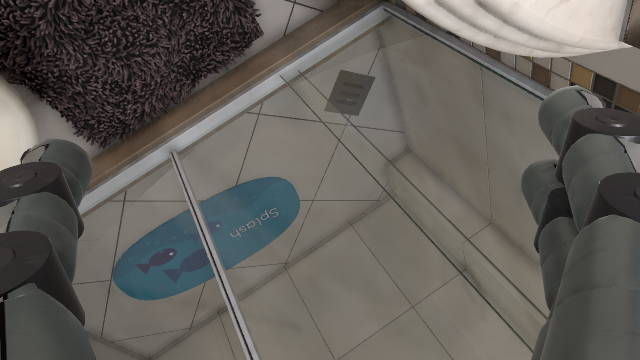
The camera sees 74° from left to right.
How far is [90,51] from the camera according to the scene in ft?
3.216

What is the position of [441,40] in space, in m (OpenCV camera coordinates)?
(0.283, -0.325, 0.986)

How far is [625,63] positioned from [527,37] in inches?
14.57

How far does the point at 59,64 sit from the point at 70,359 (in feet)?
3.610

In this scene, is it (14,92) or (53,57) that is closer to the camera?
(14,92)

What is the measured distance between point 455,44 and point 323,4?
42.9cm

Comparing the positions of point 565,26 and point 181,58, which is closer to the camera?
point 565,26

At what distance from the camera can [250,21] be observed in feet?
3.686

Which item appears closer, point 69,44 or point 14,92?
point 14,92

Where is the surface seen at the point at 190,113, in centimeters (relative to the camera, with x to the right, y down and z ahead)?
(-34.3, -17.6, 111.9)

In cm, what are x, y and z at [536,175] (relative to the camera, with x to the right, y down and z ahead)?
(6.5, -0.1, 12.6)

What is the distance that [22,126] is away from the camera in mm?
662

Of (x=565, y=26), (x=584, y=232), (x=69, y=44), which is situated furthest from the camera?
(x=69, y=44)

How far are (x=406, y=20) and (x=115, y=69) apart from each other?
0.735 meters

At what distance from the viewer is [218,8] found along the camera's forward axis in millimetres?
1057

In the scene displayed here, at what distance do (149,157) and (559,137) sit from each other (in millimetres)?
1116

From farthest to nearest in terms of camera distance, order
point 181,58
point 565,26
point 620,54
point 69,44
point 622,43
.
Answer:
point 181,58, point 69,44, point 620,54, point 622,43, point 565,26

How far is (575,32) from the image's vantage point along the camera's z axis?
344 mm

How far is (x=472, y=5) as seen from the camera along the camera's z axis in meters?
0.307

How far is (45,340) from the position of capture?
0.063m

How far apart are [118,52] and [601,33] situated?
0.999 m

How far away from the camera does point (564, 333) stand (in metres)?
0.053

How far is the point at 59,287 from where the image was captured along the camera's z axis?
8.0 centimetres
